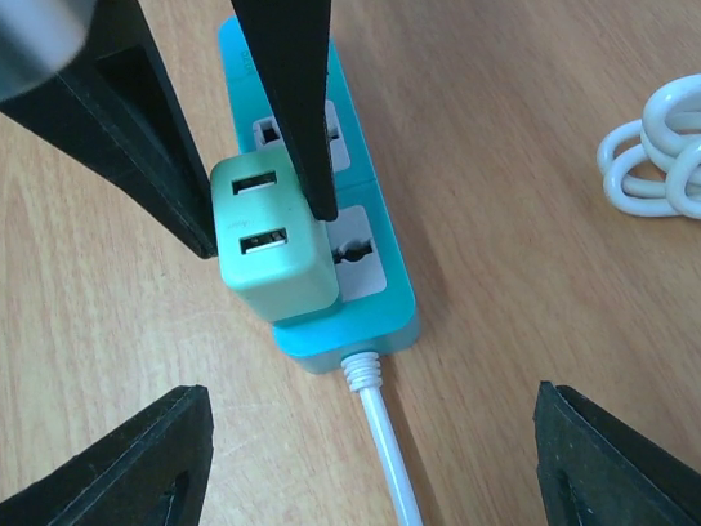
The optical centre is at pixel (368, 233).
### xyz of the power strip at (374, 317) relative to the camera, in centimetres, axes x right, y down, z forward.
(0.2, 2.7, 16.6)

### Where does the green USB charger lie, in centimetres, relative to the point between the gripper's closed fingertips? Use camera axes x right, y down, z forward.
(-2.5, -3.0, 3.7)

